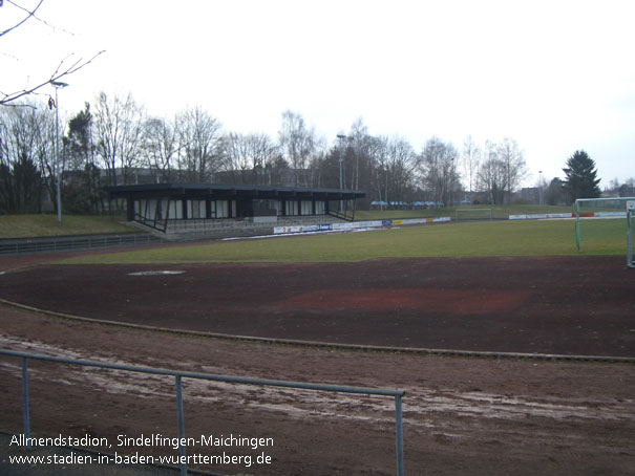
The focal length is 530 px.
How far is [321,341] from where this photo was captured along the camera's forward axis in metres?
12.9

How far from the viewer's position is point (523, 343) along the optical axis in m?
11.7

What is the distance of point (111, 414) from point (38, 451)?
205 centimetres

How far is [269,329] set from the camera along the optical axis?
14273 mm

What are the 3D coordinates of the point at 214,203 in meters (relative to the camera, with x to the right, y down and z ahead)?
(-13.18, -4.37, 68.44)

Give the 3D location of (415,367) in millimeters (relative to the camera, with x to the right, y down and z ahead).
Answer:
(1885, 2503, 10312)

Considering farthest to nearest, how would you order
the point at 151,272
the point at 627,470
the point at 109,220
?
the point at 109,220 → the point at 151,272 → the point at 627,470

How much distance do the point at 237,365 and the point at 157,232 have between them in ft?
165

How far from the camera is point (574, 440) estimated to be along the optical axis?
6211mm

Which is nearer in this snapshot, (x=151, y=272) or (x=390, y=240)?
(x=151, y=272)

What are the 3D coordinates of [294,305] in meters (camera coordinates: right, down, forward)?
(-0.76, 2.22, 17.48)

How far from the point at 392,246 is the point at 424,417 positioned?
31900 millimetres

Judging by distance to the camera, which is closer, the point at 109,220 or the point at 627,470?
the point at 627,470

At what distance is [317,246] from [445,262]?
16155 millimetres

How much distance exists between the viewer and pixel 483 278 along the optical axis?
69.8 feet

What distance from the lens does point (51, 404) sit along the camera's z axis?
7.88 metres

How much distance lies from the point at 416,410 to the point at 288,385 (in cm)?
388

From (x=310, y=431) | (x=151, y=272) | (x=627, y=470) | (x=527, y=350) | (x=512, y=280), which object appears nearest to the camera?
(x=627, y=470)

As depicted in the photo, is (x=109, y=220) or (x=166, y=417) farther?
(x=109, y=220)

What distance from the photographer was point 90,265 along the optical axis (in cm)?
3312

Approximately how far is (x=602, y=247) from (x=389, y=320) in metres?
21.0

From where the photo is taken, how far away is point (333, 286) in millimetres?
21109

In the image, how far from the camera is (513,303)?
16.1 meters
